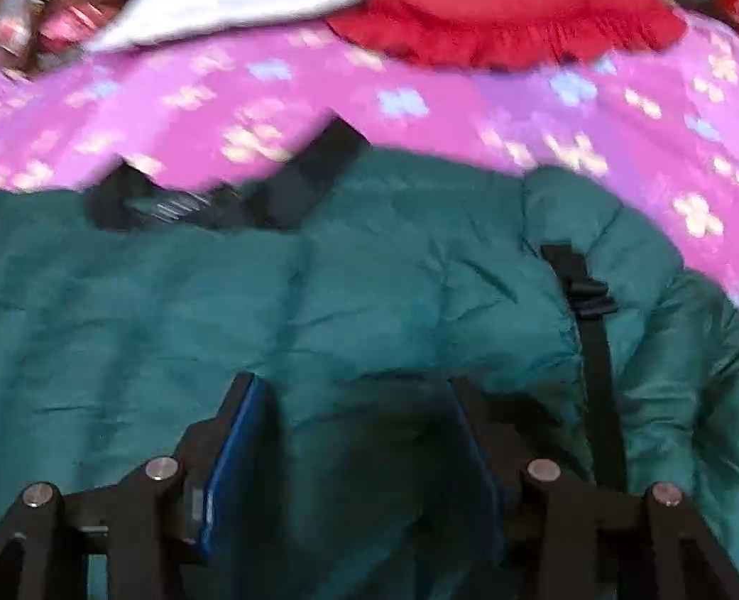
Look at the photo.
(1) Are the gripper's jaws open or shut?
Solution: Open
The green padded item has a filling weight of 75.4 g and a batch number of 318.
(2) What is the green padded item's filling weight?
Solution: 75.4 g
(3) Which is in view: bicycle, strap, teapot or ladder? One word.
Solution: Strap
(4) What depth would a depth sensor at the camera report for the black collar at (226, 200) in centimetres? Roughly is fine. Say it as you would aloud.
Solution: twenty centimetres
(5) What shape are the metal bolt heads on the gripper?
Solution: The bolt heads are round.
